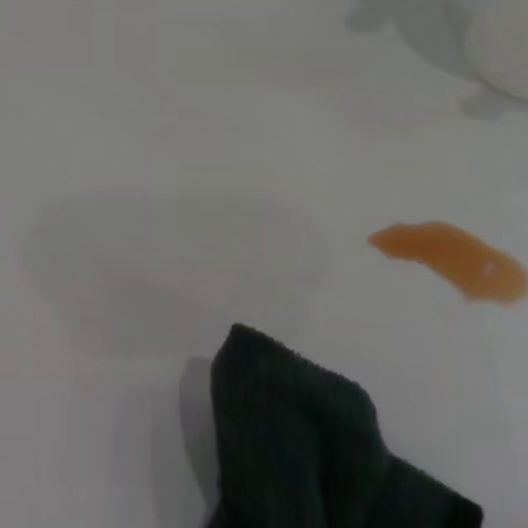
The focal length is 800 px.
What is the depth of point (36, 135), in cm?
29.1
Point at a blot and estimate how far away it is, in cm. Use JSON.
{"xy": [451, 260], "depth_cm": 29.1}
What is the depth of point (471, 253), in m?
0.29
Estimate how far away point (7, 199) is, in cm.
27.0
